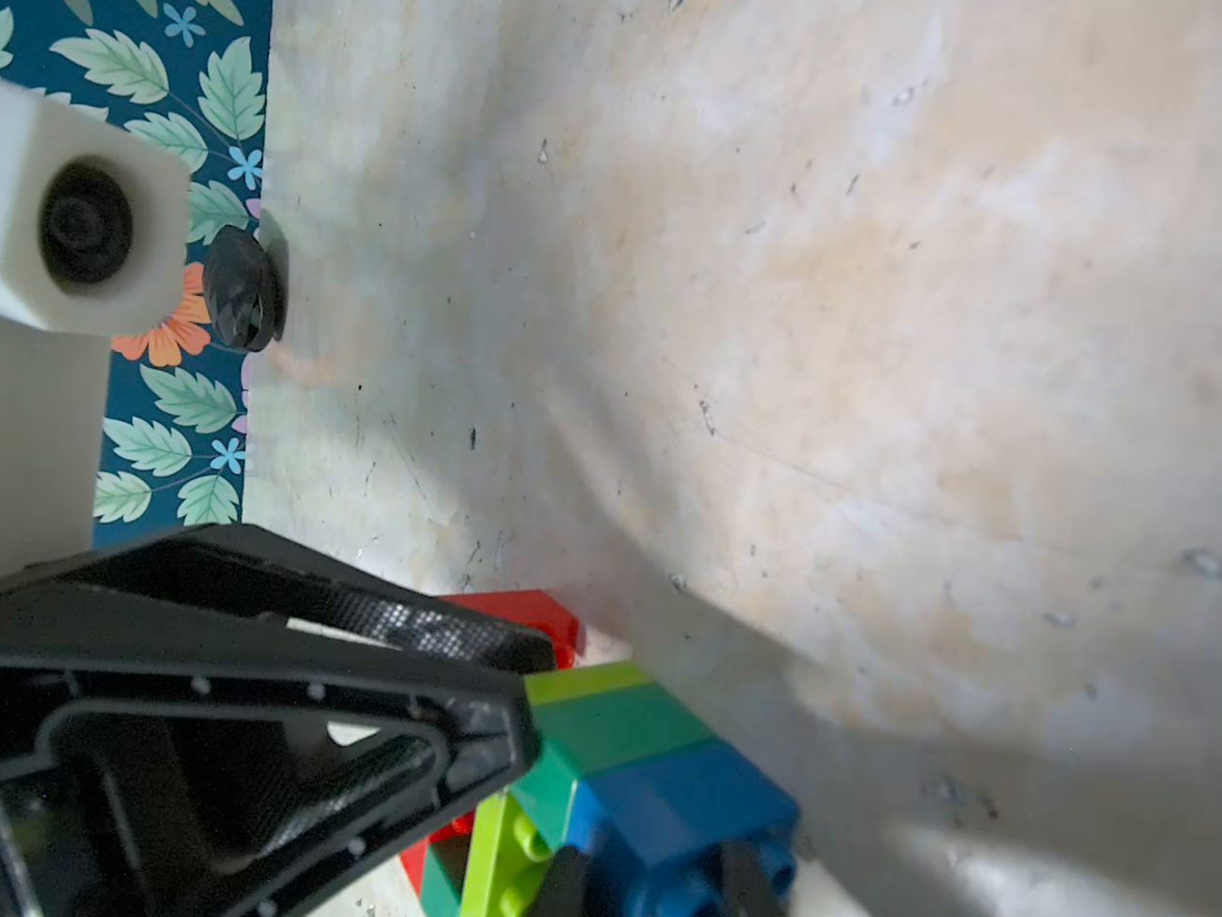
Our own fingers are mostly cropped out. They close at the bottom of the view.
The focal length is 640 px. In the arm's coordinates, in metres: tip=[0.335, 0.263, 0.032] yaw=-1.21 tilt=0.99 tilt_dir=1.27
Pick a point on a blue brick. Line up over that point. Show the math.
Blue brick: at (682, 800)
Where the gripper would land: (640, 881)
Gap right in the picture ≈ 0.003 m
Gap up in the picture ≈ 0.012 m
Picture right, in the arm's axes = (cos(yaw), sin(yaw)) = (cos(-1.21), sin(-1.21)) = (0.353, -0.936)
Picture up, in the arm's axes = (-sin(yaw), cos(yaw)) = (0.936, 0.353)
Move = gap right × picture right + gap up × picture up = 0.003 × (0.353, -0.936) + 0.012 × (0.936, 0.353) = (0.012, 0.001) m
Target = tip + move = (0.335, 0.263) + (0.012, 0.001) = (0.347, 0.264) m
Length of the move = √(0.012² + 0.001²) = 0.012 m
Lined up before moving (within 0.02 m)? 0.012 < 0.02, so yes
